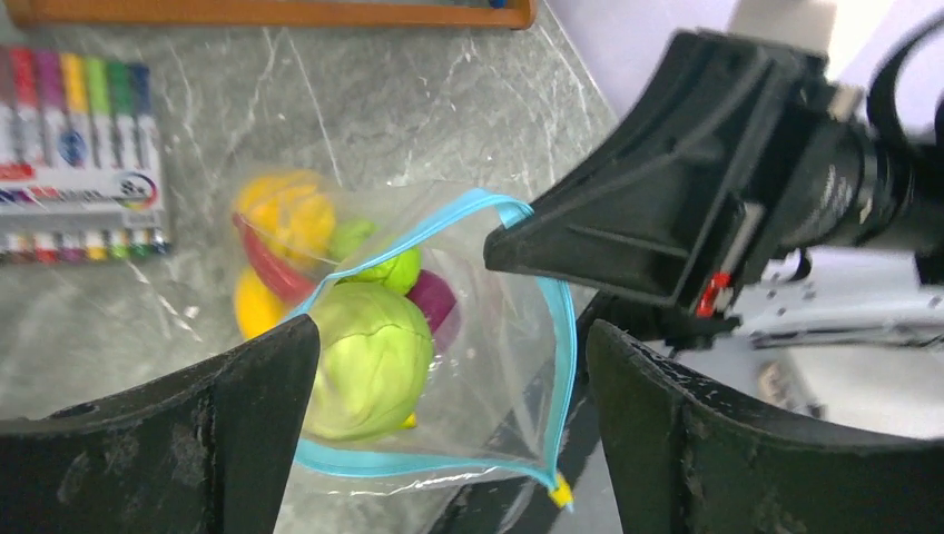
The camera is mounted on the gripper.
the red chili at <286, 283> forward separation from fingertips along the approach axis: 4 in
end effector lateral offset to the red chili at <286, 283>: Left by 4 in
